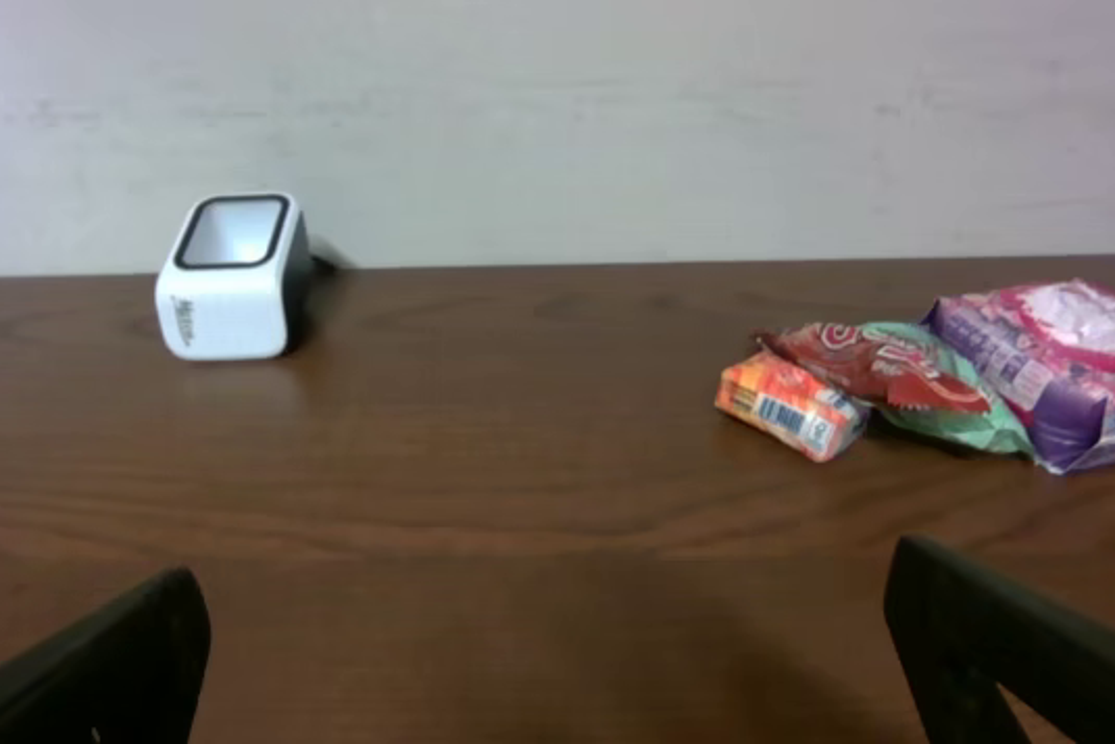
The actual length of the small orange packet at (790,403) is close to eight centimetres.
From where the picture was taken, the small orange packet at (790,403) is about thirty-eight centimetres away.
